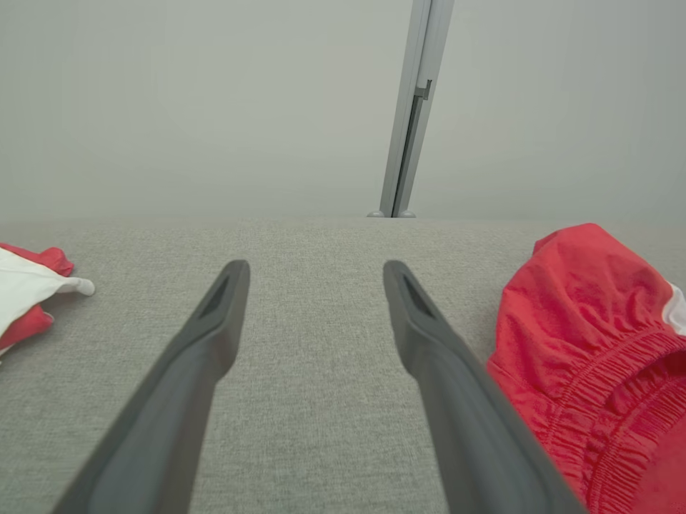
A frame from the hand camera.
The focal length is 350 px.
In camera coordinates, point (473, 415) has a depth of 6.2 centimetres.
The picture puts point (309, 323) at a depth of 25.4 centimetres.
Point (210, 154) sits 63.2 centimetres from the camera.
From the viewpoint of this photo, point (674, 330) is 21.6 centimetres away.
Seen from the camera, point (46, 466) lies at a depth of 15.7 centimetres.
